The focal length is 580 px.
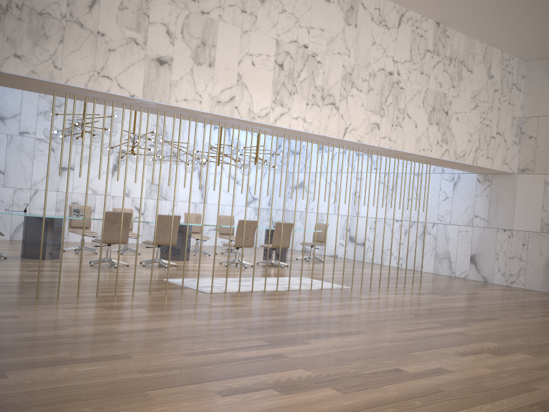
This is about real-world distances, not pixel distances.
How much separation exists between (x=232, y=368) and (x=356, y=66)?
6279mm

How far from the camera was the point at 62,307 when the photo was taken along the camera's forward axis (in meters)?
6.43

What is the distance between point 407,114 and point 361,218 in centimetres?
633

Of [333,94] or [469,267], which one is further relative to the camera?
[469,267]

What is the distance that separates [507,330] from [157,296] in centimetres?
454

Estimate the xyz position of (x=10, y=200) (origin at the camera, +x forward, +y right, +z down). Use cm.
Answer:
(1379, -627, -14)

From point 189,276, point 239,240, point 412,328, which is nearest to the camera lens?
point 412,328

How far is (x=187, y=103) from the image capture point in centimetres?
756

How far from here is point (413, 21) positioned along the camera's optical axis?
10294 millimetres

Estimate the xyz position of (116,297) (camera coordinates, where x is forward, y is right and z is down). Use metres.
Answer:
(7.30, -2.00, 1.16)

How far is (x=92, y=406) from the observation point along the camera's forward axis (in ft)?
11.6

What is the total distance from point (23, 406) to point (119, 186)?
40.7 feet

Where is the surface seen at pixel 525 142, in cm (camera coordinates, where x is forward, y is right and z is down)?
(1265, 554, -139)

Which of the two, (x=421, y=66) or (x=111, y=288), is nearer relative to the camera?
(x=111, y=288)

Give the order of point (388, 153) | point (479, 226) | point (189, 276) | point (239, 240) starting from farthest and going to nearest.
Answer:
point (479, 226)
point (239, 240)
point (388, 153)
point (189, 276)

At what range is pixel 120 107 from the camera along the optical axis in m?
7.95

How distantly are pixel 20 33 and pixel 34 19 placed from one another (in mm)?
228

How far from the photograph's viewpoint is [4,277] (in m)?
8.17

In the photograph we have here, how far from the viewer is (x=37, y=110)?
46.1 ft

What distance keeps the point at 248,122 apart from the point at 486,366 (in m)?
4.72

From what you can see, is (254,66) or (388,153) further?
(388,153)

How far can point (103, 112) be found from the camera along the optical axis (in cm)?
1507

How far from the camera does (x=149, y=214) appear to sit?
16018 millimetres
